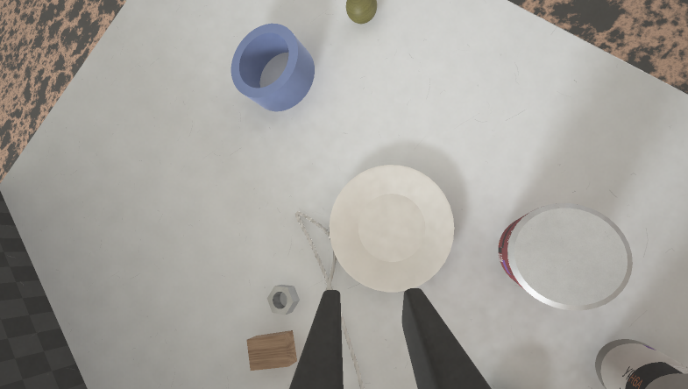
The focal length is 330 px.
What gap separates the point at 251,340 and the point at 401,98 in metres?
0.35

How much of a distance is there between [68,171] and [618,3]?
1.44 metres

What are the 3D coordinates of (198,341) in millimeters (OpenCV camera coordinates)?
(-202, 203, 463)

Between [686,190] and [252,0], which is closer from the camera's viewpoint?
[686,190]

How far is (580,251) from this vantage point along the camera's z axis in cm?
23.1

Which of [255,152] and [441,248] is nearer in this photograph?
[441,248]

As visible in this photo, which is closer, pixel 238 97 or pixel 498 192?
pixel 498 192

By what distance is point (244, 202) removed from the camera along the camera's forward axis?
18.47 inches

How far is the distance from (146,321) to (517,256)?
1.690 feet

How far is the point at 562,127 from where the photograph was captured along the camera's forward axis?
0.34m

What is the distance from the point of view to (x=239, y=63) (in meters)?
0.45

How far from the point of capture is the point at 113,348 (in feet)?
1.70

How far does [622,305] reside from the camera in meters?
0.31

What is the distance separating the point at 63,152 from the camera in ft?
2.08

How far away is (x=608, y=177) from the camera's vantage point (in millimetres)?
323

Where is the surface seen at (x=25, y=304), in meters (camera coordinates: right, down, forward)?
(-0.534, 0.184, 0.556)

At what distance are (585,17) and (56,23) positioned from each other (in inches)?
106.74
